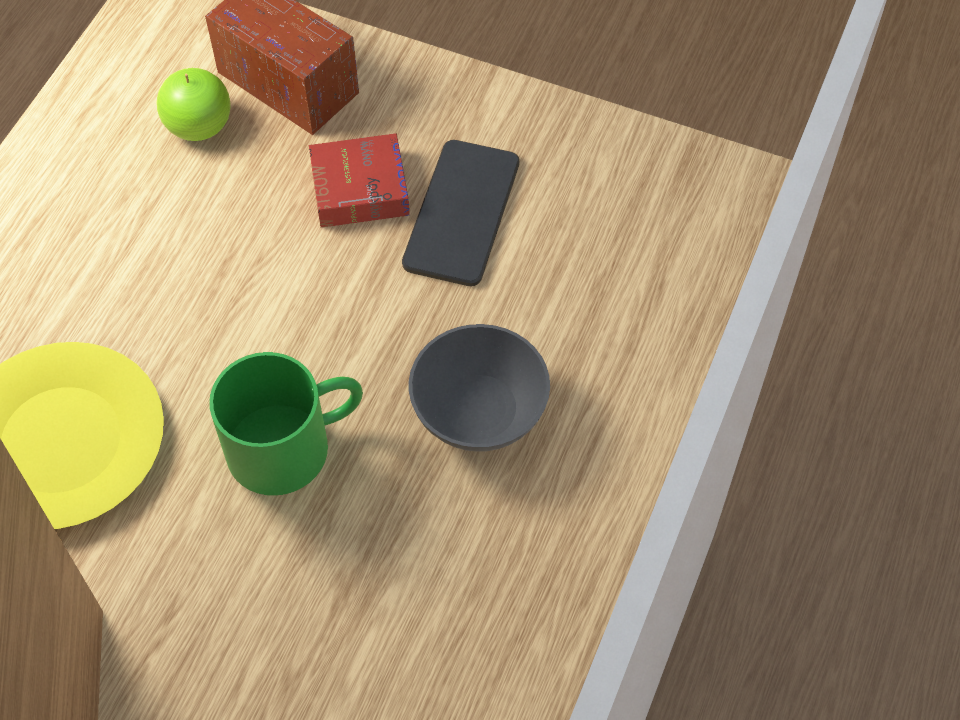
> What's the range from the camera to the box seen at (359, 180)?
Its depth is about 4.5 feet.
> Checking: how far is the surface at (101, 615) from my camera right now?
I'd say 3.8 feet.
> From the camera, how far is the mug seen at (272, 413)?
4.1 feet, roughly.
